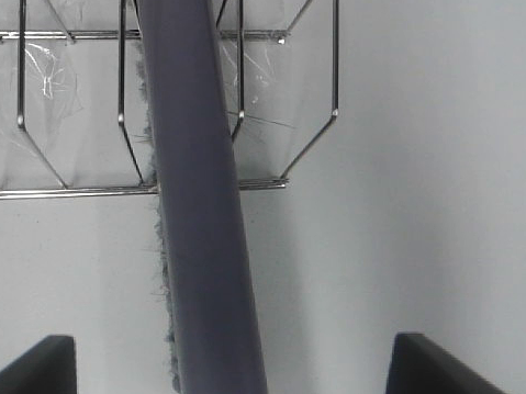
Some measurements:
0.02 metres forward along the gripper axis — would that still leave it short of the brush handle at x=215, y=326?
yes
Could you tell me how far to the left or right the brush handle is from the fingers? Use a full sentence.
I need to move sideways to line up with the brush handle, and the move is 0.004 metres left.
